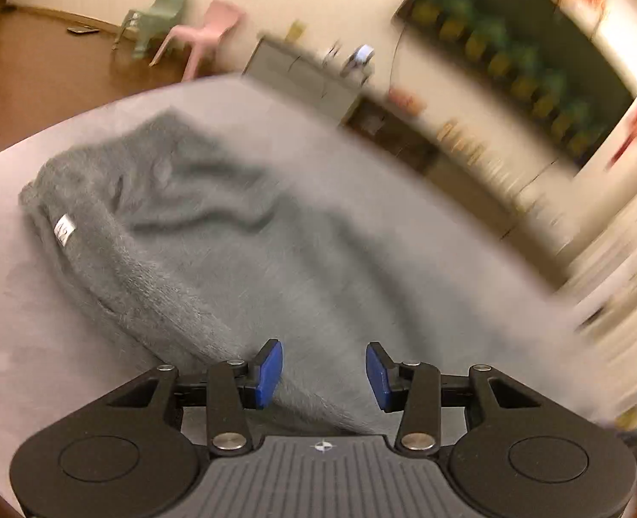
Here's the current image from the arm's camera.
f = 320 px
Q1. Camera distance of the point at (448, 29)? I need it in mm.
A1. 1305 mm.

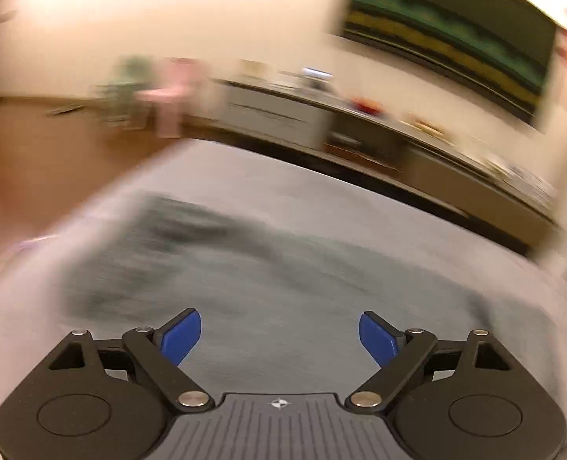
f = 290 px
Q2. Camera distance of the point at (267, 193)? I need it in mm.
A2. 443 mm.

